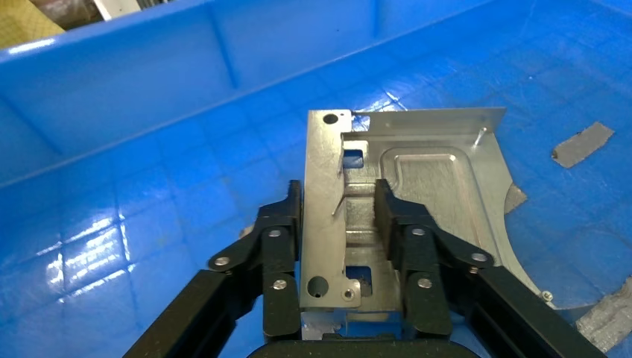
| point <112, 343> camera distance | 19.2 centimeters |
